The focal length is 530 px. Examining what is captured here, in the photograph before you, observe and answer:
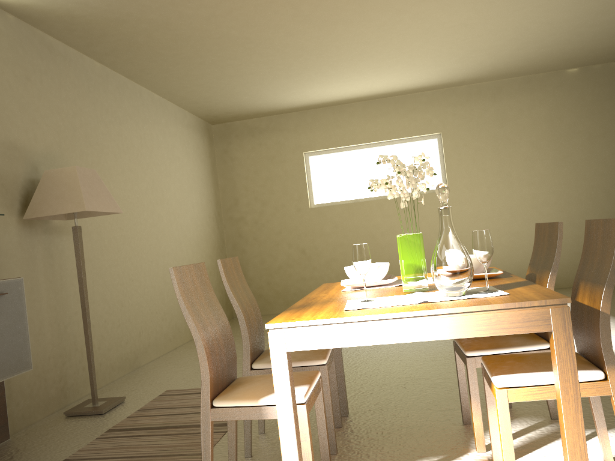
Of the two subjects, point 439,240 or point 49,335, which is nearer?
point 439,240

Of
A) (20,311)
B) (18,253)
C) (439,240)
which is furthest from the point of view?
(18,253)

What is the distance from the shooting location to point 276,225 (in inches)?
317

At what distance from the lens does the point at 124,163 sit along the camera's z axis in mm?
5398

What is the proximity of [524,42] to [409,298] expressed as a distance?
502 centimetres

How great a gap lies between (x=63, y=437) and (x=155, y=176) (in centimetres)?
334

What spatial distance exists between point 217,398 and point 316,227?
5.87 metres

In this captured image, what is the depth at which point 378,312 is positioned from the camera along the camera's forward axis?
6.01 ft

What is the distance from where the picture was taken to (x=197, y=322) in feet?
7.11

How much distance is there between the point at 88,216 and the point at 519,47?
5.02m

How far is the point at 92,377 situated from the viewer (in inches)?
155

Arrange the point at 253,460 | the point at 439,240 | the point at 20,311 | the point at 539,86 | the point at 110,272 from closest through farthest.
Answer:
the point at 439,240, the point at 253,460, the point at 20,311, the point at 110,272, the point at 539,86

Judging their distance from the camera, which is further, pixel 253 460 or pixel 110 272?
pixel 110 272

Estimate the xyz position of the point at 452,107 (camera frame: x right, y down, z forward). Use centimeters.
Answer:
(207, -176, 759)

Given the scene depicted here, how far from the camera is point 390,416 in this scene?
3.07m

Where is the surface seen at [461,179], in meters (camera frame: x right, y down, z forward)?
(2.19, -0.72, 7.57)

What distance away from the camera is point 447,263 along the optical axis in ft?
6.36

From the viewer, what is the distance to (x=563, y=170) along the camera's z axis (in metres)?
7.34

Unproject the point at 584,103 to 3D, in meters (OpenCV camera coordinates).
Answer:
(3.79, -1.74, 7.29)

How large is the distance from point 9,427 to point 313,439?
6.92 feet

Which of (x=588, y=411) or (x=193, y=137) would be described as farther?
(x=193, y=137)

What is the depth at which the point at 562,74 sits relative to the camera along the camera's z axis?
7.34 metres

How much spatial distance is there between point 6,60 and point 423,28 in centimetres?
366
